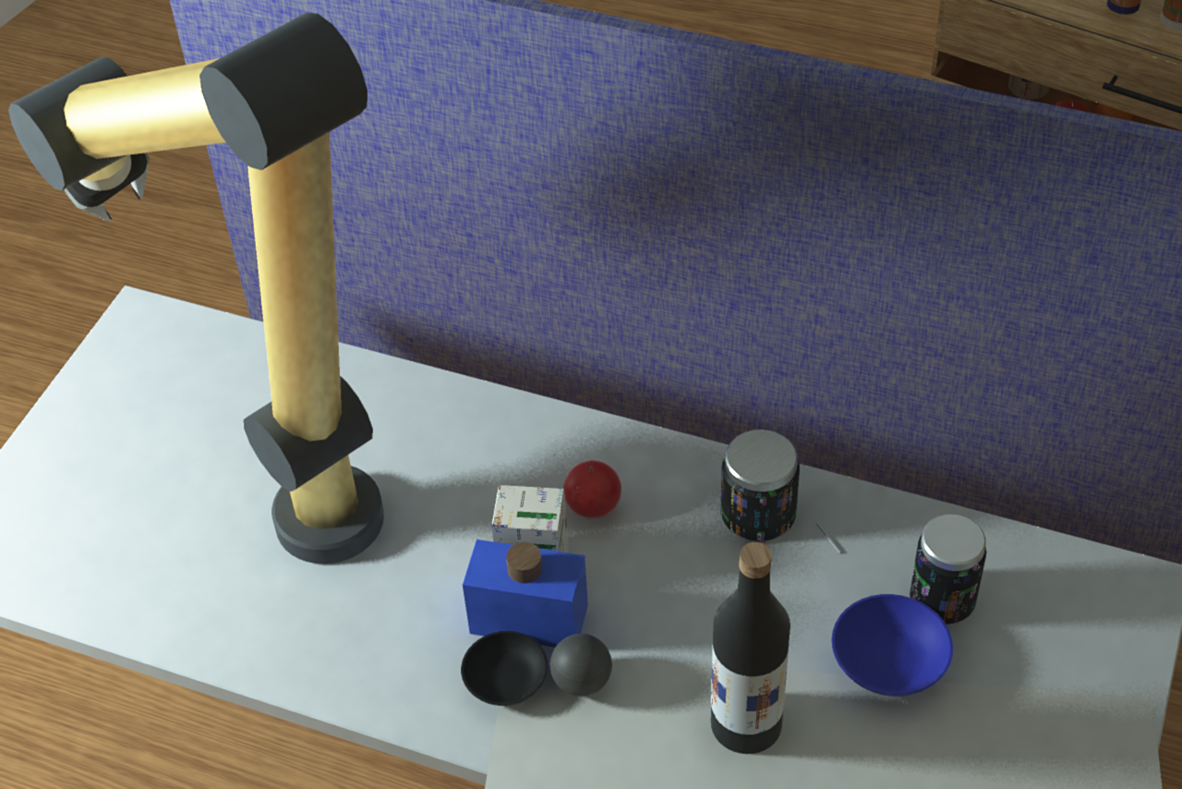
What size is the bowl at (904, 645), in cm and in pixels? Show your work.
True size ≈ 12.9 cm
Edges: (832, 645), (952, 645)
Apparent size = 952 - 832 = 120 px
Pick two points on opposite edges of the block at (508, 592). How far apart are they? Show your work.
True size ≈ 14.1 cm
Edges: (462, 585), (587, 604)
Apparent size = √((587 - 462)² + (604 - 585)²) = 126 px
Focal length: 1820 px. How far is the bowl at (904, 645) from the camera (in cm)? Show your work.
Depth = focal length × true size / apparent size = 1820 × 12.9 / 120 = 195.7 cm
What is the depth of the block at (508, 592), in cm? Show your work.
Depth = focal length × true size / apparent size = 1820 × 14.1 / 126 = 203.7 cm
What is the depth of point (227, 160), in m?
2.551
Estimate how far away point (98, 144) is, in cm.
175.8
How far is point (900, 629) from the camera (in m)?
1.999
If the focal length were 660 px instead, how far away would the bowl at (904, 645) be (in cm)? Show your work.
Depth = focal length × true size / apparent size = 660 × 12.9 / 120 = 71.0 cm
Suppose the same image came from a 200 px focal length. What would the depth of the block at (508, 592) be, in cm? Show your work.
Depth = focal length × true size / apparent size = 200 × 14.1 / 126 = 22.4 cm
